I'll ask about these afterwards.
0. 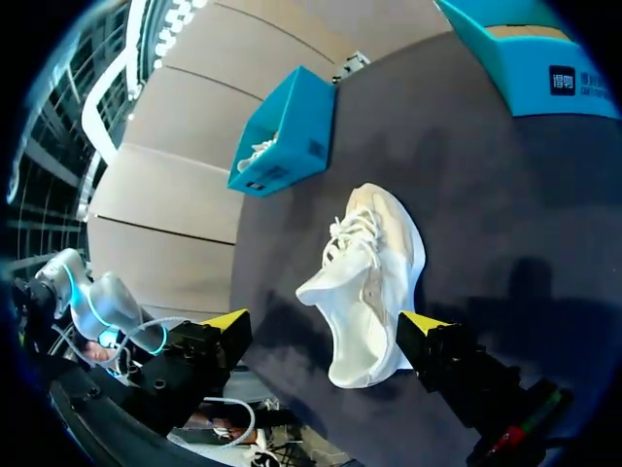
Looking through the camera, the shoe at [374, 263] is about 21 cm away.
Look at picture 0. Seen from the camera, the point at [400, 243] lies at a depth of 24 cm.
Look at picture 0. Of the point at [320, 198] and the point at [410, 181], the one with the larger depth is the point at [320, 198].
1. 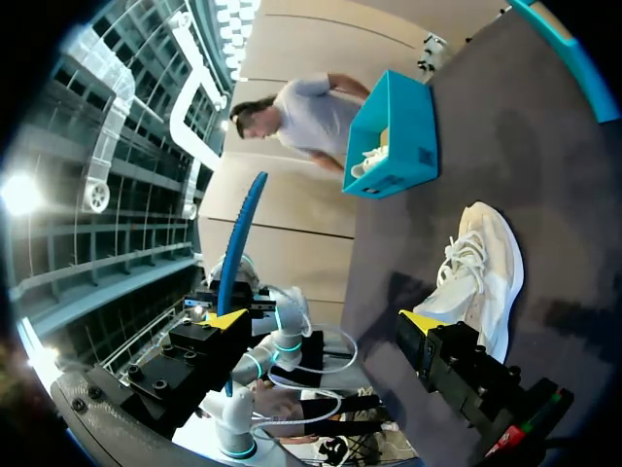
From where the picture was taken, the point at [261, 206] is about 165 cm away.
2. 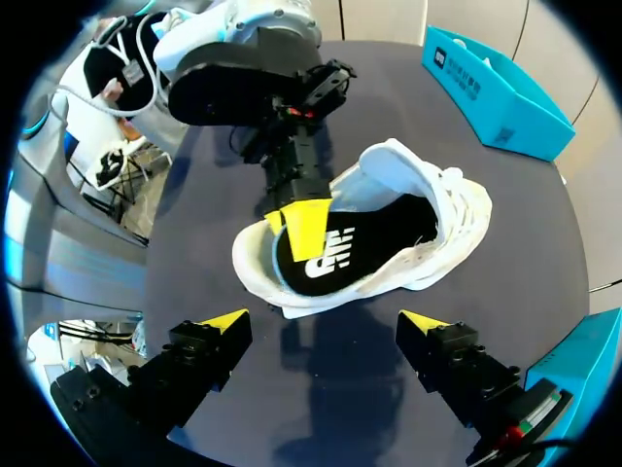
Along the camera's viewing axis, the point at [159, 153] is 144 cm out.
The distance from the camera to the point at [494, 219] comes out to 23 cm.
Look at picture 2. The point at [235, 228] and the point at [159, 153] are 213 cm apart.
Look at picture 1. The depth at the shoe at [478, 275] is 19 cm.
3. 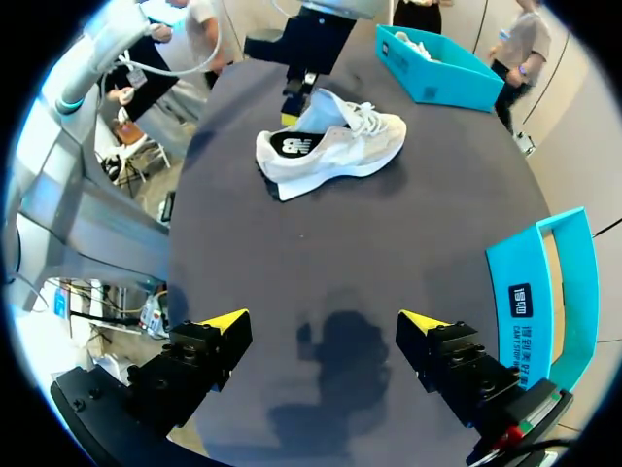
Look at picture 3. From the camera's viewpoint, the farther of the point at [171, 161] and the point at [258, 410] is the point at [171, 161].
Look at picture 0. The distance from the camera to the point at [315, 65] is 169 cm.
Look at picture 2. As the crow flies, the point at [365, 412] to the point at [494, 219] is 32 cm.
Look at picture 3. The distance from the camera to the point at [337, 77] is 48 cm.
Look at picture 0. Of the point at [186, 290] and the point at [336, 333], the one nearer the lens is the point at [336, 333].
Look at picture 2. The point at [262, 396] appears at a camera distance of 19 cm.
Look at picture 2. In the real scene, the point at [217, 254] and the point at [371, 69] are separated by 53 cm, point to point.
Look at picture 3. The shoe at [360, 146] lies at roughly 31 cm from the camera.
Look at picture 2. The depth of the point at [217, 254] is 26 cm.
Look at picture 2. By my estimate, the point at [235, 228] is 27 cm from the camera.
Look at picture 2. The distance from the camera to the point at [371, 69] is 37 cm.
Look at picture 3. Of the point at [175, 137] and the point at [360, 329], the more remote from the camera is the point at [175, 137].
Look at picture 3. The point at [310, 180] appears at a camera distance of 34 cm.
